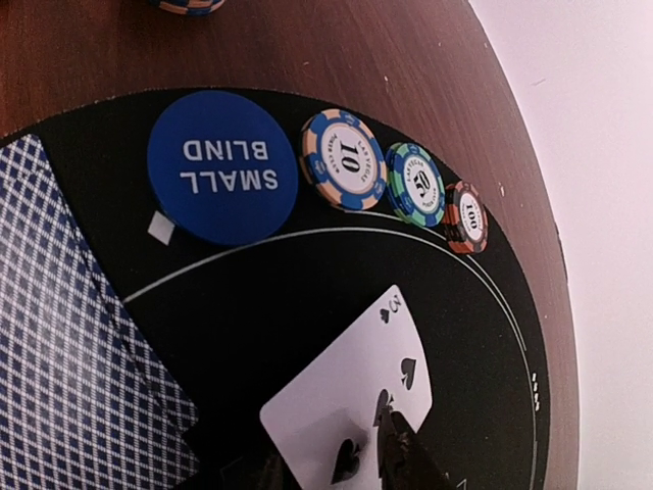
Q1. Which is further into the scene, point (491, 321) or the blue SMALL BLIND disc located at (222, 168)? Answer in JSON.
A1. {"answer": "point (491, 321)"}

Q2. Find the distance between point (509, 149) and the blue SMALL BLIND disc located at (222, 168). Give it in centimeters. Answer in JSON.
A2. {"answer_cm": 29.0}

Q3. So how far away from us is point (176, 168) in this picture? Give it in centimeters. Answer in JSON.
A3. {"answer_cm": 8.5}

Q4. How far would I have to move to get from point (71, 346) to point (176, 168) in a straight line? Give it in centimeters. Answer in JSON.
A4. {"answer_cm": 5.2}

